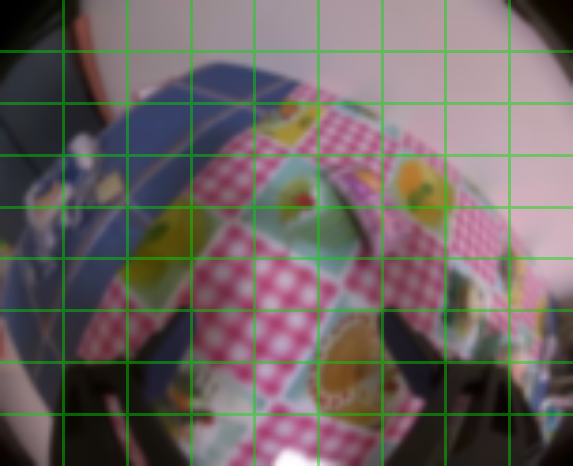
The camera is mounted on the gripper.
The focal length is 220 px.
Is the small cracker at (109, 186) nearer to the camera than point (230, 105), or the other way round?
small cracker at (109, 186)
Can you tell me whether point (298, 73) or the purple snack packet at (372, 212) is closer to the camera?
purple snack packet at (372, 212)
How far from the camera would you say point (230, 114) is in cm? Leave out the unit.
27.9
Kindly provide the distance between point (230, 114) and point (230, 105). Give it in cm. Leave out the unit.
2.8
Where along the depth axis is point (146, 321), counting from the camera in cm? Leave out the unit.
16.5
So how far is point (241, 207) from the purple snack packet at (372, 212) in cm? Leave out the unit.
13.2
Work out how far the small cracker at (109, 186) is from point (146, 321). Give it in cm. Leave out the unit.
17.1
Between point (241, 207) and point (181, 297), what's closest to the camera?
point (181, 297)
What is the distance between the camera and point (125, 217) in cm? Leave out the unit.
20.0
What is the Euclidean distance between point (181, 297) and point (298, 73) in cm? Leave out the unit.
41.5
